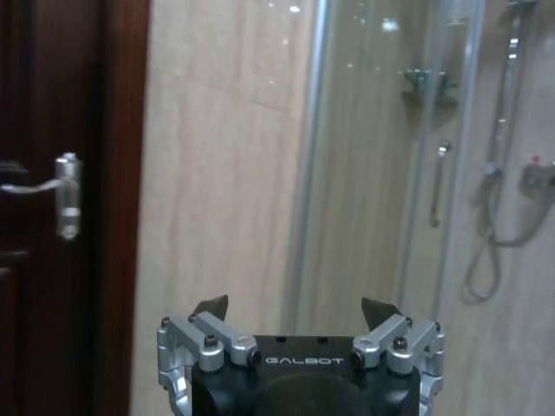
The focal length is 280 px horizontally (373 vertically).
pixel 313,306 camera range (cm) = 93.4
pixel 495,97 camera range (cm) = 121.4
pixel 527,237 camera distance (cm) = 114.0
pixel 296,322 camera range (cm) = 98.0
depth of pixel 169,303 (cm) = 73.6
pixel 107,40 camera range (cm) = 61.0
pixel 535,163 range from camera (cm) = 110.9
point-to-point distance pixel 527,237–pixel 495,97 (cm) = 45.8
